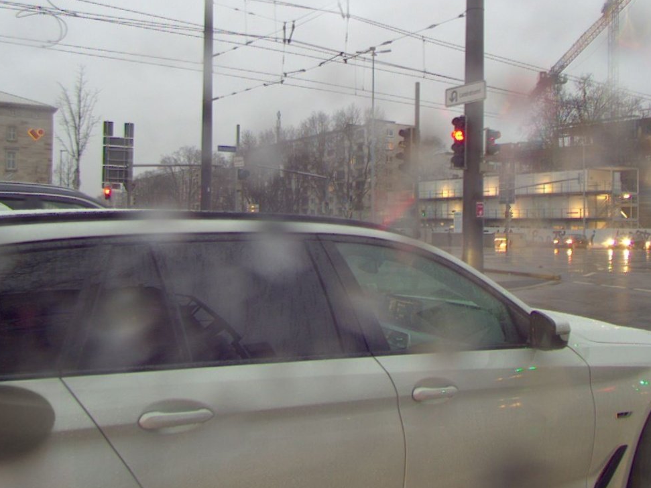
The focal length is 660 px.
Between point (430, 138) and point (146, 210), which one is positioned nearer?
point (146, 210)

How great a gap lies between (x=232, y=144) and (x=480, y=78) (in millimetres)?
10913

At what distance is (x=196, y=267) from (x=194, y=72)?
21.3m

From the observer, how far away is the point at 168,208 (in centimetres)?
266

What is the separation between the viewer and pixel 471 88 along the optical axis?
14370 mm

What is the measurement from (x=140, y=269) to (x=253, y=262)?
0.50m

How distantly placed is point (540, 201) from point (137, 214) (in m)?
83.0

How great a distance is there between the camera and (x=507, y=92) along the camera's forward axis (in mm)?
14274

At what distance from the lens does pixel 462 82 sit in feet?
47.6

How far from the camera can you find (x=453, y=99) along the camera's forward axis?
14.8 m

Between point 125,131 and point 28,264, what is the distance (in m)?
41.8

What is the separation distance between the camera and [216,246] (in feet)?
7.43

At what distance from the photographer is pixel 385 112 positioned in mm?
14953

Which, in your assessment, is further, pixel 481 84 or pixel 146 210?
pixel 481 84

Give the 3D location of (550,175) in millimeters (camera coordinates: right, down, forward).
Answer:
(26540, -7924, 79747)

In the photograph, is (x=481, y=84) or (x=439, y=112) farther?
(x=439, y=112)

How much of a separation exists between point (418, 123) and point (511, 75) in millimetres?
2174

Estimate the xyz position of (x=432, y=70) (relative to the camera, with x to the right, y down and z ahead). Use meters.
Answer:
(2.39, -3.74, 14.77)

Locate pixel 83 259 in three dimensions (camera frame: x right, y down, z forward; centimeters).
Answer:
(-77, 5, 205)

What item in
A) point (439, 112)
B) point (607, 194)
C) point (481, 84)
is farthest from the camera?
point (607, 194)

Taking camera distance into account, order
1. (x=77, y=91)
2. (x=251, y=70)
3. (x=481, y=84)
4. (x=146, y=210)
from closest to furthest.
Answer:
1. (x=146, y=210)
2. (x=481, y=84)
3. (x=77, y=91)
4. (x=251, y=70)

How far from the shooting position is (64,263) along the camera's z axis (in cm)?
201

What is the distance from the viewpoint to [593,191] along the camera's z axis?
253 ft
